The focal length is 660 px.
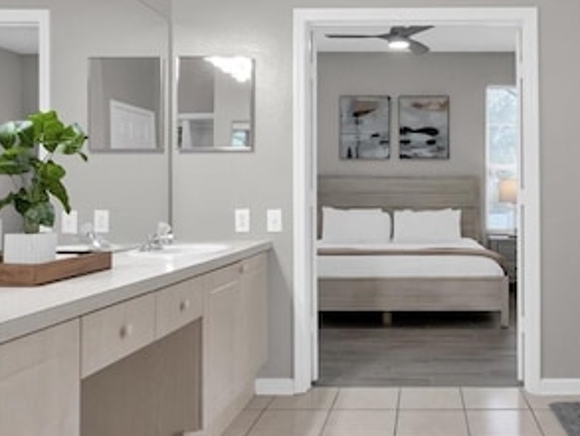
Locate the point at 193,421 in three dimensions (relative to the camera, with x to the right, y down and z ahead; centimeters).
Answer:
(-34, 76, 261)

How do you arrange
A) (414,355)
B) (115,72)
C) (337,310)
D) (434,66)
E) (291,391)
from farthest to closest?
(434,66) > (337,310) > (414,355) > (291,391) > (115,72)

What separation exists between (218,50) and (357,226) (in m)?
3.14

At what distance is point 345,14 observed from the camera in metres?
3.43

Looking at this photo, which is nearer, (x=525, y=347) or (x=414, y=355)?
(x=525, y=347)

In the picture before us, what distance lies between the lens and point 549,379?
3.29 metres

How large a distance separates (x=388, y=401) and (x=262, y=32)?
6.66 feet

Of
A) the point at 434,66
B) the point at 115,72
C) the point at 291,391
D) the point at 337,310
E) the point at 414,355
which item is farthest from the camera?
the point at 434,66

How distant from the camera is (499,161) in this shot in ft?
22.3

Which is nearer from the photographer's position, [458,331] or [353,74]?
[458,331]

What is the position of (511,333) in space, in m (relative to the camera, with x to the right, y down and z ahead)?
(1.65, 0.87, 4.69)

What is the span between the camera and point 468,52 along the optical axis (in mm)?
6829

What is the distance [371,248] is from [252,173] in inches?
87.5

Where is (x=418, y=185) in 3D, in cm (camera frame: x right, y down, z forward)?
(137, -34, 678)

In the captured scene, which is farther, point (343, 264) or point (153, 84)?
point (343, 264)

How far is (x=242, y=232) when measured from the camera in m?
3.59

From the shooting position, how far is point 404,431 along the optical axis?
9.58ft

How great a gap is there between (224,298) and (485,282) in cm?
273

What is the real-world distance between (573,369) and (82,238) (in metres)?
2.43

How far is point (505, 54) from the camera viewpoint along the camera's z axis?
6.77 metres

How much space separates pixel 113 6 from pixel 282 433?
2.00 m

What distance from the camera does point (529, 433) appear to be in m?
2.79

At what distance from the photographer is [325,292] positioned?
5.13m
